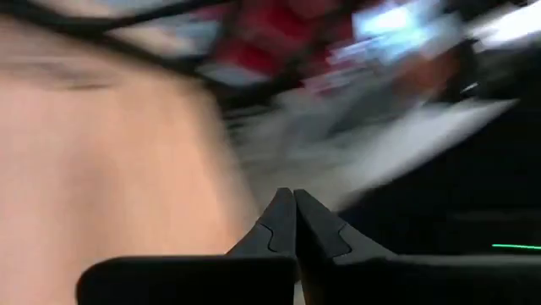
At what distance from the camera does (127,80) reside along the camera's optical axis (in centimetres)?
52.3

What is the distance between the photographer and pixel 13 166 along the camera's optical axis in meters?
0.301

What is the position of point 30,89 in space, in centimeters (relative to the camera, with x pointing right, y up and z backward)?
(-33.7, 9.2, -37.7)

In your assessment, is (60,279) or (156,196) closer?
(60,279)

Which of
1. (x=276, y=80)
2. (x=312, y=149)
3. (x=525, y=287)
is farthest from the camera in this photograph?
(x=312, y=149)

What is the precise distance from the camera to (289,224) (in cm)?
7.4

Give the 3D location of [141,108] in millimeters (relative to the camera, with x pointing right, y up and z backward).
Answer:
(-240, 86, -499)

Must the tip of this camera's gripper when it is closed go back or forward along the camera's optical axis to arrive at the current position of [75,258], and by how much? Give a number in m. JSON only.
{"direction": "forward", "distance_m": 0.171}

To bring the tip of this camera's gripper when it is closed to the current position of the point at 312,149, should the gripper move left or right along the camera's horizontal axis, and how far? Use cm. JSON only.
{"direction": "right", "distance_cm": 25.1}

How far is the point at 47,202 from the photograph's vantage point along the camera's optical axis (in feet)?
0.981

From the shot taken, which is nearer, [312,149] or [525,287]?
[525,287]

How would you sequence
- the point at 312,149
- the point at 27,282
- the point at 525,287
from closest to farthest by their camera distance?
the point at 525,287 < the point at 27,282 < the point at 312,149

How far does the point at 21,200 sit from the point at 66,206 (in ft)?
0.127

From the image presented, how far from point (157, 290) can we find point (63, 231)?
0.335 meters

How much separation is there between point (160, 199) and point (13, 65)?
279 mm

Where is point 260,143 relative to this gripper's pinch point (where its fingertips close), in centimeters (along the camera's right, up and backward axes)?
(-9.0, 9.7, -172.6)

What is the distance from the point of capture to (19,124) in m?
0.335

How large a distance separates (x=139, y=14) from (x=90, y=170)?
316 mm

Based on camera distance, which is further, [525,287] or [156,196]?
[156,196]

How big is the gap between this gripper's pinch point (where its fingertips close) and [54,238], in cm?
29.9

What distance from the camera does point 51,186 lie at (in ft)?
1.022

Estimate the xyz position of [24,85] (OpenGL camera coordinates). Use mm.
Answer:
(-345, 97, -376)

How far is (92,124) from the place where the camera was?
15.97 inches

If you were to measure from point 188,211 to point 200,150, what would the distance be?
0.149 meters

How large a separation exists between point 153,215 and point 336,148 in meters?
1.545

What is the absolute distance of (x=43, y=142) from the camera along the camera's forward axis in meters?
0.339

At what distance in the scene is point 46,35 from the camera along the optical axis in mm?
458
